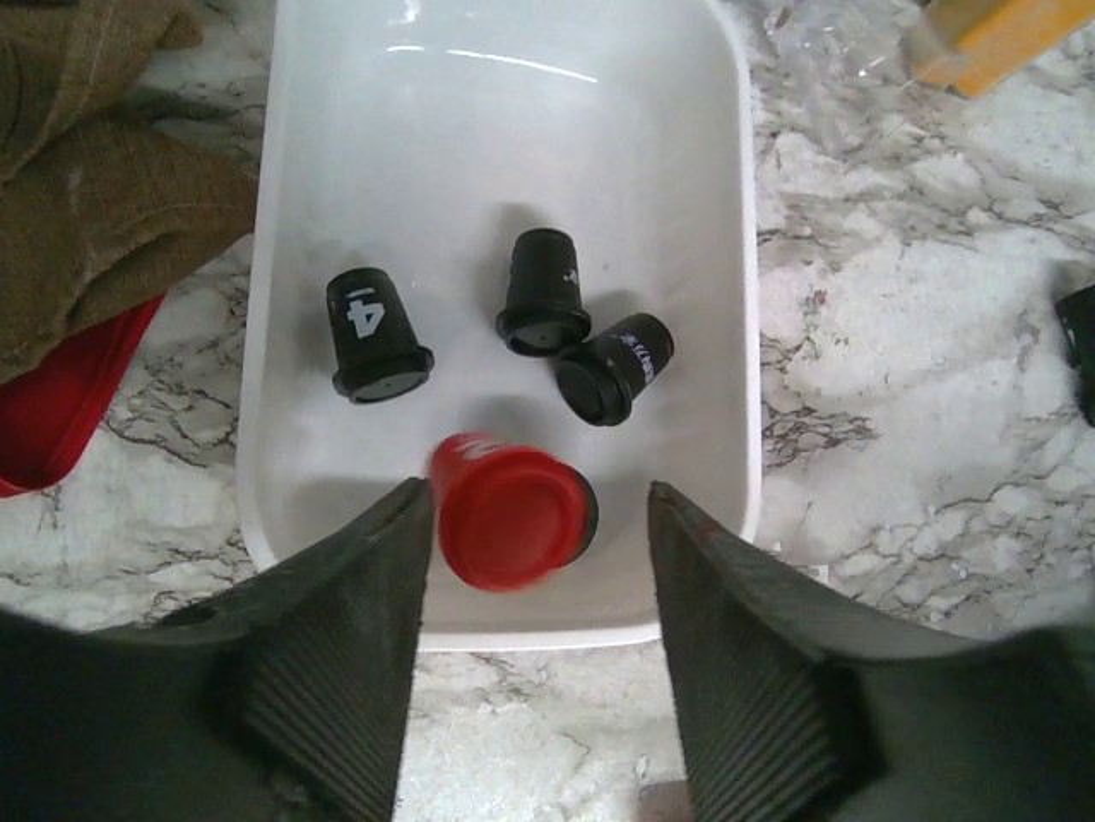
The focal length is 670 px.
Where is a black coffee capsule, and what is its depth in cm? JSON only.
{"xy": [385, 363], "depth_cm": 22.8}
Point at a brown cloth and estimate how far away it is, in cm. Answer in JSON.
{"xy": [115, 209], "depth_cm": 20.2}
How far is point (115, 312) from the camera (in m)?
0.228
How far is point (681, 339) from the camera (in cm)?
26.9
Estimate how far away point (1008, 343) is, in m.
0.342
